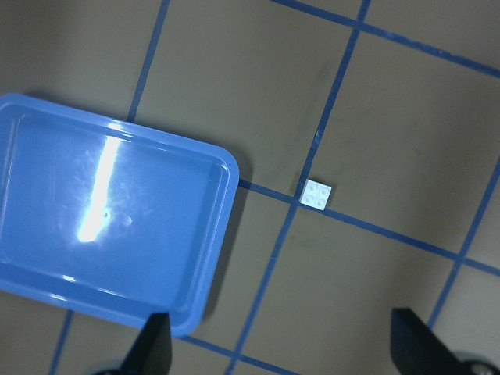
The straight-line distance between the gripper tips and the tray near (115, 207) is 39.9 centimetres.
